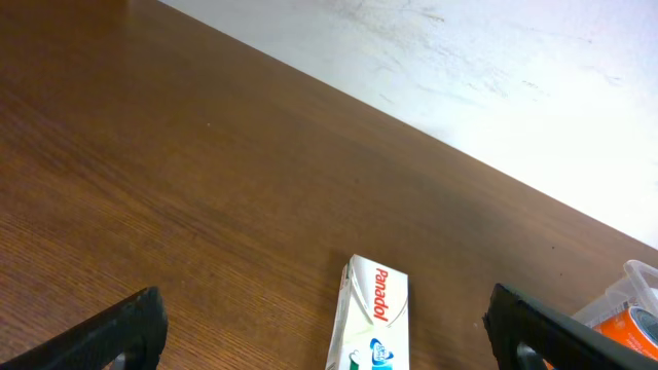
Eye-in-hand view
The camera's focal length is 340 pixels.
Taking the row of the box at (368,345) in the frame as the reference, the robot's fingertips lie above it.
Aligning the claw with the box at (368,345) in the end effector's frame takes 0.026 m right and 0.122 m down.
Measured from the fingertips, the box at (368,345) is 0.150 m away.
